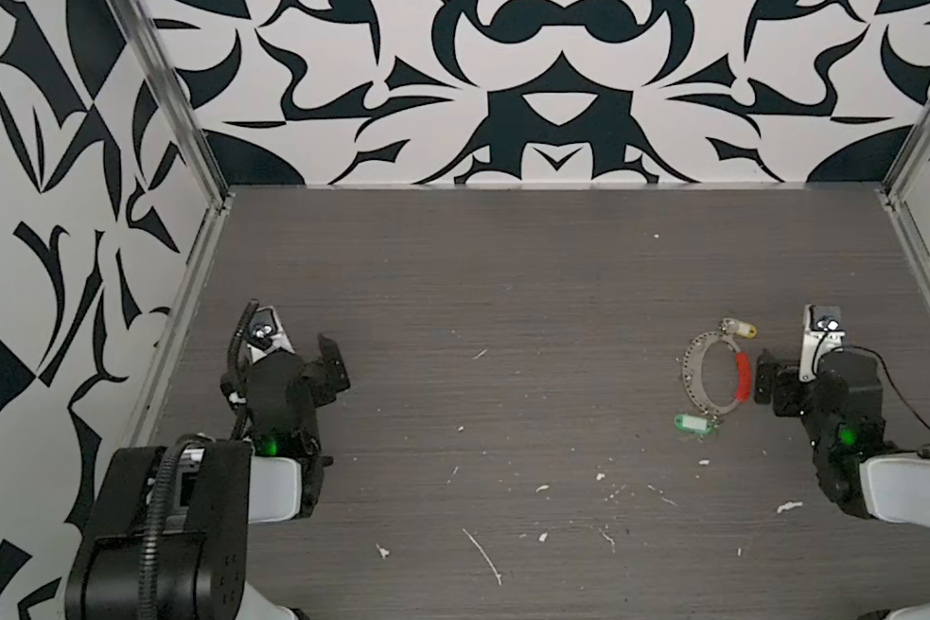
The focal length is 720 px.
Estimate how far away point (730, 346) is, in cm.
103.2
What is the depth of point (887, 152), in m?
1.227
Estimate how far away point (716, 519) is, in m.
0.876
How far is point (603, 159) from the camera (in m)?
1.239
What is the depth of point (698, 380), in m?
0.994
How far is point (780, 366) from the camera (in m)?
0.858
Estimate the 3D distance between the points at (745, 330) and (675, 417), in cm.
18.5
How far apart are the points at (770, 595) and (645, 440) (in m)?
0.228
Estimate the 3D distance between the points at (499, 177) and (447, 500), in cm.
58.9
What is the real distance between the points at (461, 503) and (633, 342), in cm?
33.0
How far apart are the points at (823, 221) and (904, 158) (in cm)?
16.6
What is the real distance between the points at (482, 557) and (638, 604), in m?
0.187
